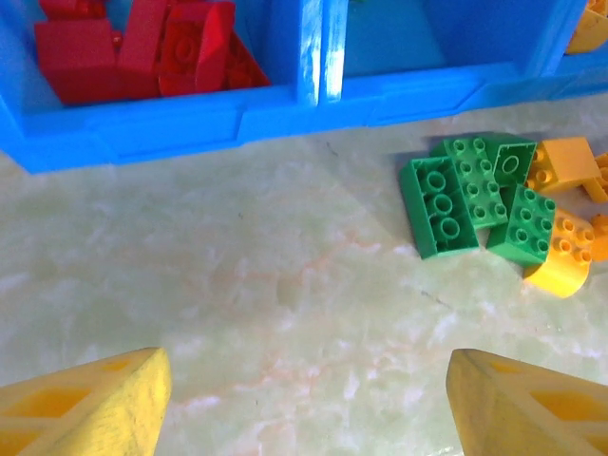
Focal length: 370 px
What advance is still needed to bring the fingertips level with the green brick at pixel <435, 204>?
Approximately 15.5cm

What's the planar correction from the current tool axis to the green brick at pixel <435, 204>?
Right: 8.3cm, down: 3.4cm

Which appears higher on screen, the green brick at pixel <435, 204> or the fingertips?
The green brick at pixel <435, 204>

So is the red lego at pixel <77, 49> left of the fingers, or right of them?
Left

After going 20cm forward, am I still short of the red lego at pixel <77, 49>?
No

